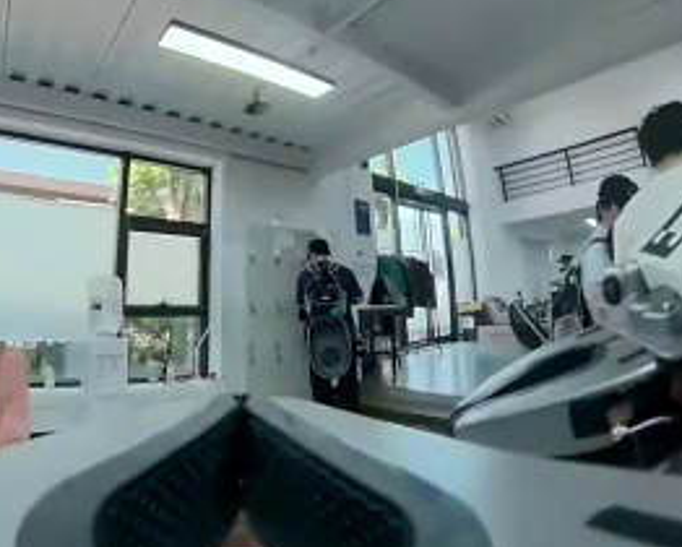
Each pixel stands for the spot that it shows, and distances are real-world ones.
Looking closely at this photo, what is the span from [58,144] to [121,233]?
1.030 metres

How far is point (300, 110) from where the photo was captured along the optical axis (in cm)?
351.7

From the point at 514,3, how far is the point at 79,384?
444.8 centimetres

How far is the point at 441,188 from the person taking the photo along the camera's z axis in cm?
585.0

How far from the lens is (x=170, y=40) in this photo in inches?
66.87

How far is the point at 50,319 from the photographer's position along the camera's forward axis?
2.741m

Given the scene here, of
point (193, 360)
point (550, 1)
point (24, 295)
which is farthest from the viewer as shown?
point (193, 360)

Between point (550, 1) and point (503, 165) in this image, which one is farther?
point (503, 165)

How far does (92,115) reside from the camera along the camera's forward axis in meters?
2.716

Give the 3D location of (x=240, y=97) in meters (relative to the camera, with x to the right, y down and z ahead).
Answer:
(-0.837, -1.541, 3.123)

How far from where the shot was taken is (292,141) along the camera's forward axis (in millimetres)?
4298

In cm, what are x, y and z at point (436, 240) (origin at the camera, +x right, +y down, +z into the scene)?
(141.3, -46.1, 593.2)

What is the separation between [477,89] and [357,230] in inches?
98.99

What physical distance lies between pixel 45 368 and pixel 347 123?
371.5 centimetres

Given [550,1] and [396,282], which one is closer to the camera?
[550,1]

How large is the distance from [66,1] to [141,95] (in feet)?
4.135

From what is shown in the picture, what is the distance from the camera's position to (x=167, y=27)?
1.623m

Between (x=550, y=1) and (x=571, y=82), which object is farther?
(x=571, y=82)

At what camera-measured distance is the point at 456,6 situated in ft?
7.301

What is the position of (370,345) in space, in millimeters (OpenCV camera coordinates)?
(392, 917, 5170)

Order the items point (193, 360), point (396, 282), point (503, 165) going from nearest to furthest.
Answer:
point (193, 360)
point (396, 282)
point (503, 165)

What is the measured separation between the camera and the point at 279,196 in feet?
14.258

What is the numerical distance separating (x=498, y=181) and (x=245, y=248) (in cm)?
450.6
